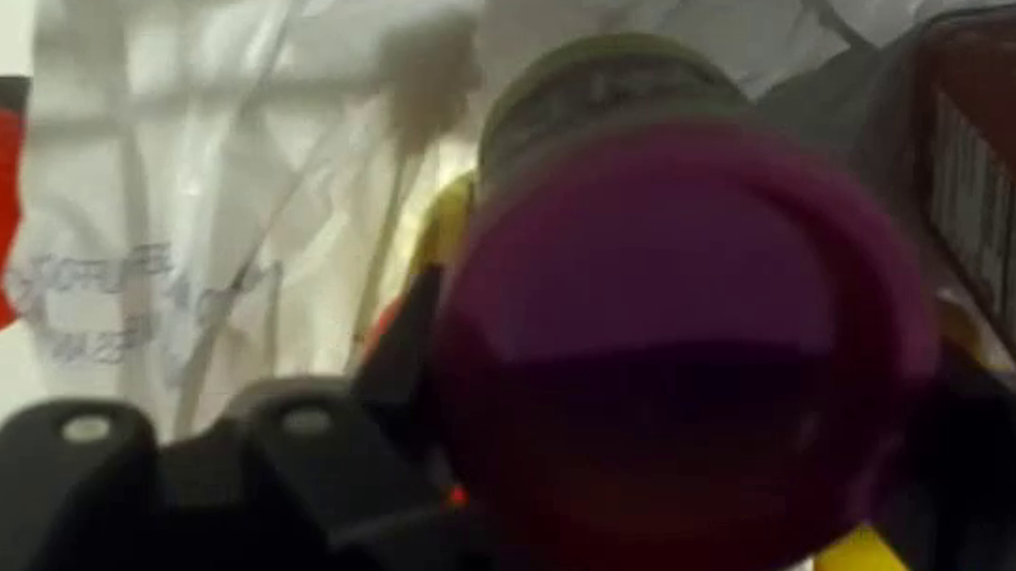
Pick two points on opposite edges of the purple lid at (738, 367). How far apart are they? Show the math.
Real size: about 4.9 cm
Opposite edges: (464, 234), (893, 443)
Apparent size = sqrt((893 - 464)^2 + (443 - 234)^2) = 477 px
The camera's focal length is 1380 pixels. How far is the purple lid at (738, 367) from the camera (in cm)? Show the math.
Distance = focal length * real size / apparent size = 1380 * 4.9 / 477 = 14.2 cm
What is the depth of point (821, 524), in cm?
14.1
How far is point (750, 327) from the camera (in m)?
0.139
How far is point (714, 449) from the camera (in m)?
0.141
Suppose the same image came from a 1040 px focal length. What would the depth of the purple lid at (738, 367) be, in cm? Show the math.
Distance = focal length * real size / apparent size = 1040 * 4.9 / 477 = 10.7 cm
